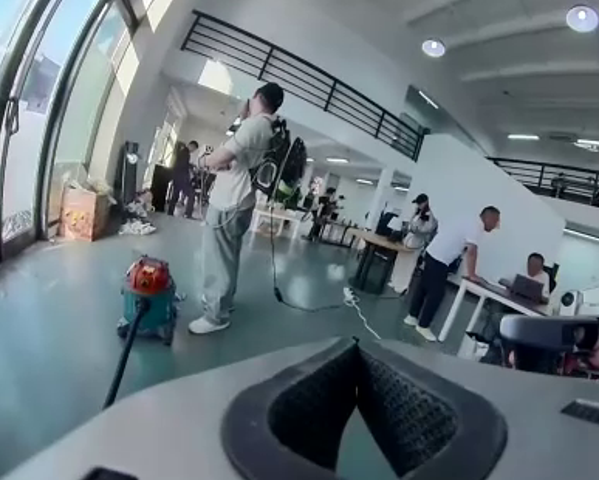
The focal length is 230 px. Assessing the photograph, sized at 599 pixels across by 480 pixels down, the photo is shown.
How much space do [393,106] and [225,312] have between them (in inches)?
244.86

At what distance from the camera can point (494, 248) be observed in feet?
11.57

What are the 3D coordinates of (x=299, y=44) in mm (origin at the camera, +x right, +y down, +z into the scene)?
(-202, -4137, 4066)

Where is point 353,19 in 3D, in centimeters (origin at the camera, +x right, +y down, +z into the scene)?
(100.3, -527.7, 410.1)

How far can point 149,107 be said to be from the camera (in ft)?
11.35

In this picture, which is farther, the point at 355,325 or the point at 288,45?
the point at 288,45

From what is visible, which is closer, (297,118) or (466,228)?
(466,228)

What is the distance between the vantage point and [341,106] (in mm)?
4825

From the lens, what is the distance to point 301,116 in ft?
15.02

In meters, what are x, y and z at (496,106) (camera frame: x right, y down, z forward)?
(6.540, -4.666, 5.385)

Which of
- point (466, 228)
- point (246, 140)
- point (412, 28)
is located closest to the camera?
point (246, 140)

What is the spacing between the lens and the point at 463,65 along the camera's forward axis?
15.564 ft

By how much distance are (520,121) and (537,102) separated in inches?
51.39

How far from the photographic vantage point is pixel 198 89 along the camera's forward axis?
154.12 inches

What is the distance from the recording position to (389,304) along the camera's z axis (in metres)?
2.86

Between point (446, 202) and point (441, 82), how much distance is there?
4187mm

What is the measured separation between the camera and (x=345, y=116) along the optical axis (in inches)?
195.40

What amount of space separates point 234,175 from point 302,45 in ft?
15.09

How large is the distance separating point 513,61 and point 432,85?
2.48 metres

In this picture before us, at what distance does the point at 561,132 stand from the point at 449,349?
28.831 ft

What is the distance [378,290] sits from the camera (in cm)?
321.7

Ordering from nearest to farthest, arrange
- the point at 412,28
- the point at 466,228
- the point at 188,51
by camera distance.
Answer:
the point at 466,228, the point at 188,51, the point at 412,28

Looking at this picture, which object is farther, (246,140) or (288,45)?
(288,45)
